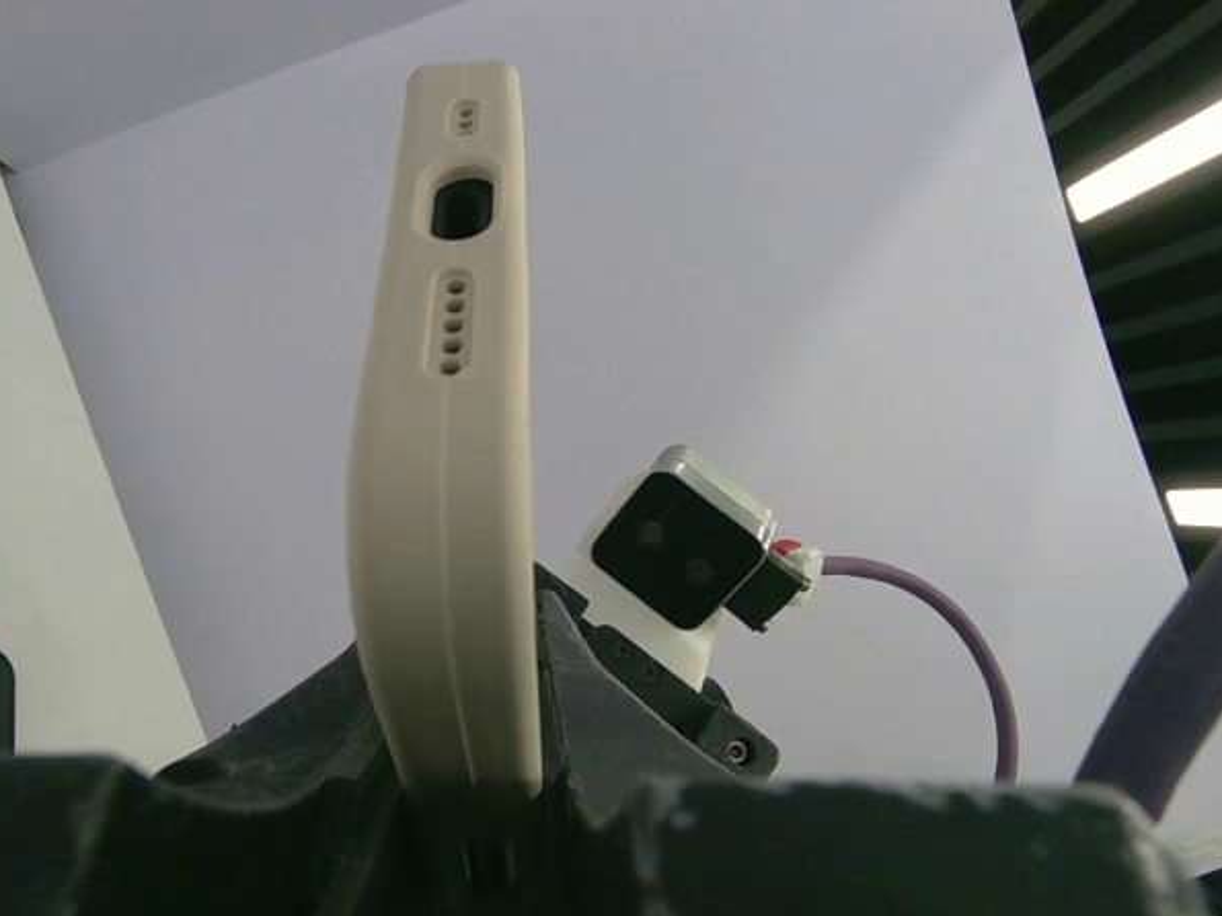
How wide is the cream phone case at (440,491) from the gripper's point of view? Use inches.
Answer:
Approximately 0.5 inches
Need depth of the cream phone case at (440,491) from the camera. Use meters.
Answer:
Approximately 0.065 meters
